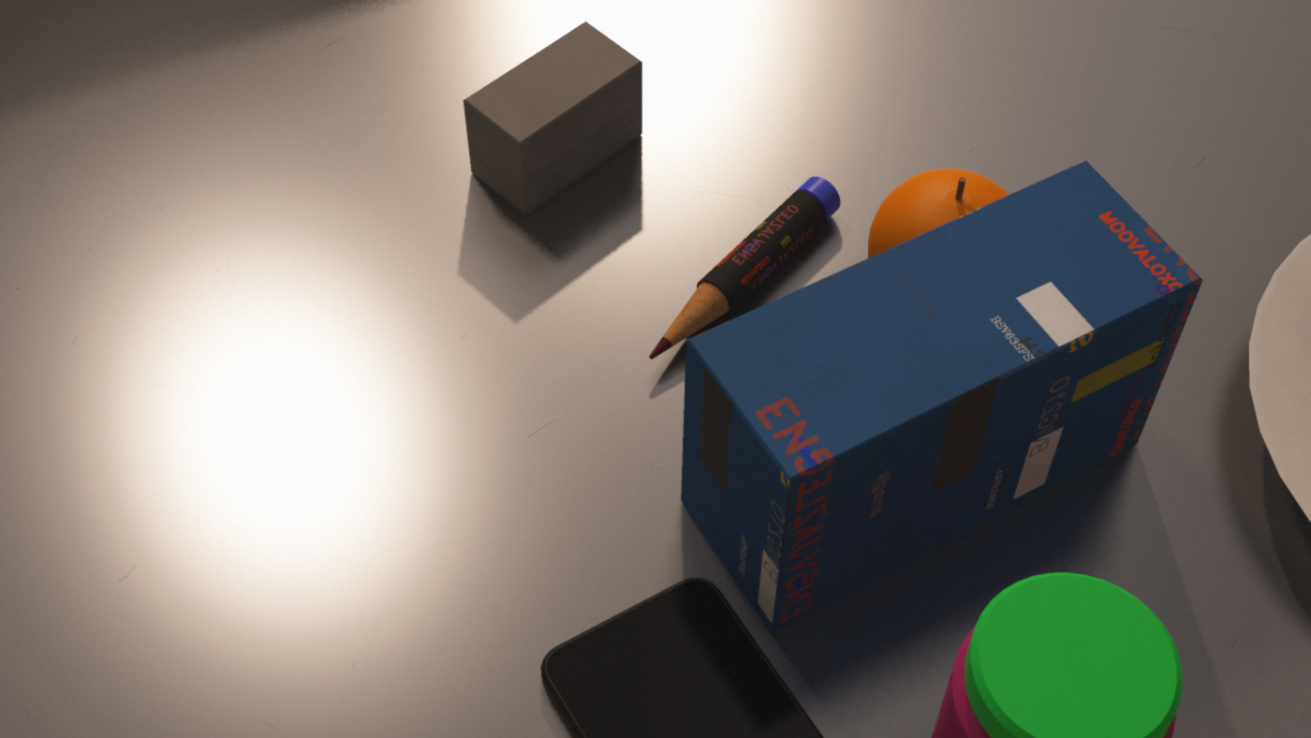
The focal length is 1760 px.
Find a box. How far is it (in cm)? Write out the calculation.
Position in the image: (927, 389)
Opposite edges: (686, 508), (1177, 254)
Span in the image = √((1177 - 686)² + (508 - 254)²) = 553 px
Physical span ≈ 18.7 cm
Distance = focal length × physical span / span in the image = 1760 × 18.7 / 553 = 59.5 cm
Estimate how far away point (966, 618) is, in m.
0.604
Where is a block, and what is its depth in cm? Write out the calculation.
Position in the image: (554, 116)
Opposite edges: (472, 173), (636, 58)
Span in the image = √((636 - 472)² + (173 - 58)²) = 200 px
Physical span ≈ 8.2 cm
Distance = focal length × physical span / span in the image = 1760 × 8.2 / 200 = 72.2 cm
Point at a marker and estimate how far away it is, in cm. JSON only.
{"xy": [754, 259], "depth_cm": 67.9}
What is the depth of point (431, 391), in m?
0.660
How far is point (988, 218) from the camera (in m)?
0.586
